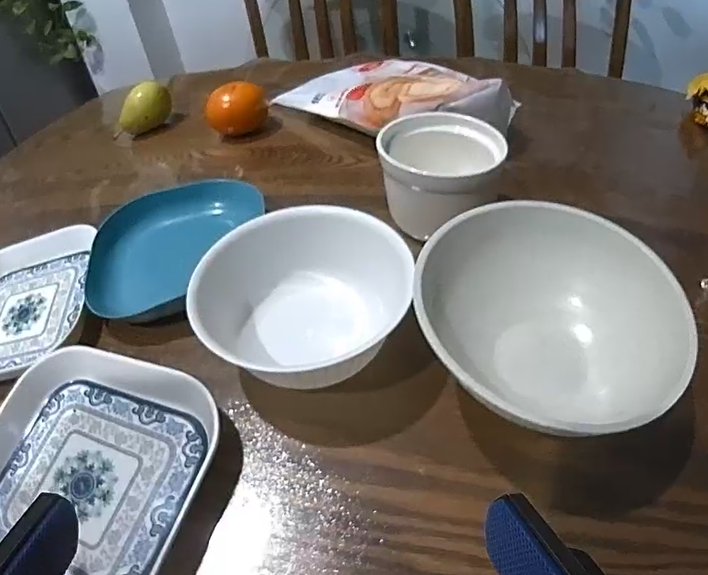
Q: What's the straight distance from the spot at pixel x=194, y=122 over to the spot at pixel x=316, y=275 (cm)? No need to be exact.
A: It comes to 32 cm.
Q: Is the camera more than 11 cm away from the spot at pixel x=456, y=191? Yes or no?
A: Yes
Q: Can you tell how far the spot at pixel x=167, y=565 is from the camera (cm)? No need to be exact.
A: The camera is 18 cm from the spot at pixel x=167, y=565.
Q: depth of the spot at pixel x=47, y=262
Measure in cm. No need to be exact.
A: Close to 35 cm.
